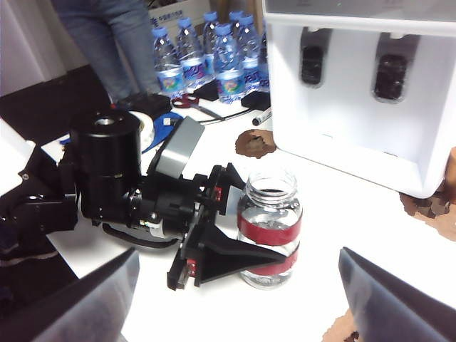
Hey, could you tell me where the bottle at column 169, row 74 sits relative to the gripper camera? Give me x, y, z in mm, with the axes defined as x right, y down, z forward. [-152, -234, 794]
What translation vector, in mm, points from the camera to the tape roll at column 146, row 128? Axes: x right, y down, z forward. [-166, -81, 629]
